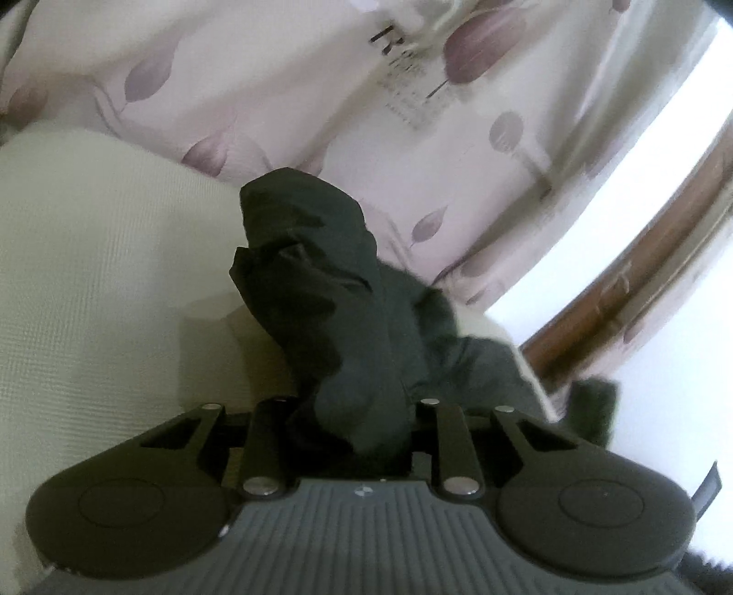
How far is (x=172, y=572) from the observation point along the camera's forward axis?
34 millimetres

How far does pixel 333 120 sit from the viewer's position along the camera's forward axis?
39.6 cm

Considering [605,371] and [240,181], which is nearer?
[240,181]

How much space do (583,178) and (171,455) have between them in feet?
2.372

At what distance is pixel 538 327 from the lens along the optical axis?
3.785 feet

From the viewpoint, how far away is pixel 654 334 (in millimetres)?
1322

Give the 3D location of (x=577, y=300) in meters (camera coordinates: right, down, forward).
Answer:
(0.814, -0.034, 1.121)

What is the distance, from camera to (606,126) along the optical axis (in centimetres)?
47.3

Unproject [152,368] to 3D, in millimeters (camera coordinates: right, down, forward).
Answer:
(-127, 36, 177)

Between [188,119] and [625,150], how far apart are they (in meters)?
0.772

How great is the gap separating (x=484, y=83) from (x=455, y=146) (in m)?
0.126

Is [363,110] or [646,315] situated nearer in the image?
[363,110]

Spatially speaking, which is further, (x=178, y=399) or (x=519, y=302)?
(x=519, y=302)

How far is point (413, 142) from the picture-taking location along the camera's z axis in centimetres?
45.0

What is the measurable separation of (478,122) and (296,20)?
0.308 metres

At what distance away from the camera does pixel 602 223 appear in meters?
0.819

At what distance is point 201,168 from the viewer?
39.6cm
